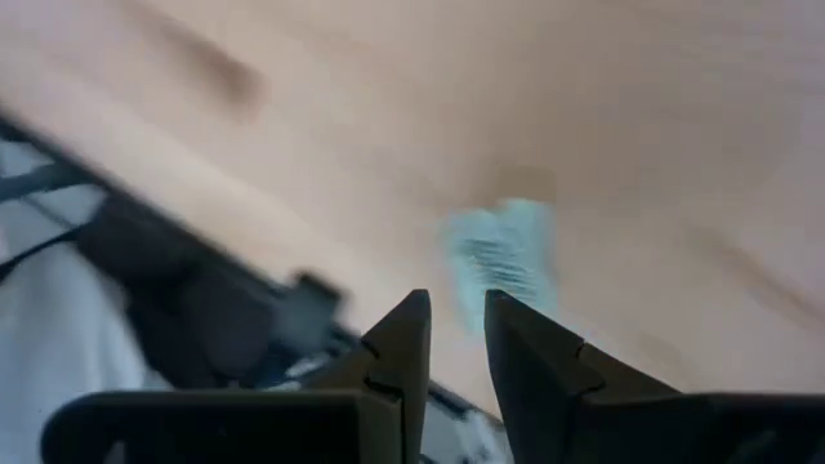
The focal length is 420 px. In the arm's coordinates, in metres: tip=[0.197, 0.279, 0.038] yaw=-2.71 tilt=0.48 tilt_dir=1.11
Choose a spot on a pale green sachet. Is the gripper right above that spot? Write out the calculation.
Pale green sachet: at (502, 251)
Spot straight below the gripper: (493, 217)
Offset right in the picture ≈ 0.005 m
Offset up in the picture ≈ -0.013 m
Picture right, in the arm's axes = (cos(yaw), sin(yaw)) = (cos(-2.71), sin(-2.71)) = (-0.908, -0.418)
Picture up, in the arm's axes = (-sin(yaw), cos(yaw)) = (0.418, -0.908)
Move = offset right × picture right + offset up × picture up = 0.005 × (-0.908, -0.418) + (-0.013) × (0.418, -0.908) = (-0.010, 0.010) m
New position = tip + move = (0.197, 0.279) + (-0.010, 0.010) = (0.187, 0.289) m
Length of the move = √((-0.010)² + 0.010²) = 0.014 m
Lined up (within 0.02 m)? 0.014 < 0.02, so yes
